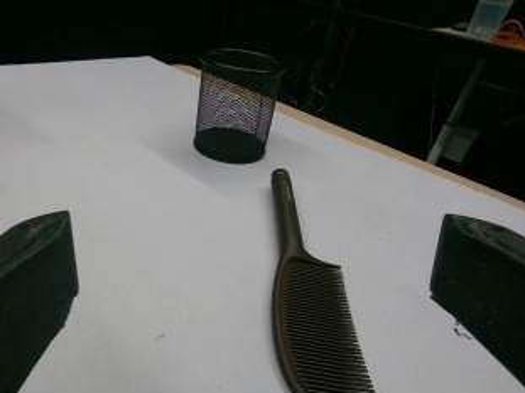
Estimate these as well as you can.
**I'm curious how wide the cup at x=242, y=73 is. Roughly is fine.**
Width-wise, the cup at x=242, y=73 comes in at 3 inches.

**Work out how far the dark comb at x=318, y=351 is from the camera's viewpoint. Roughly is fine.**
The dark comb at x=318, y=351 appears at a camera distance of 8 inches.

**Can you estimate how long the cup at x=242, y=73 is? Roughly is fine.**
Along its longest axis, the cup at x=242, y=73 measures 5 inches.

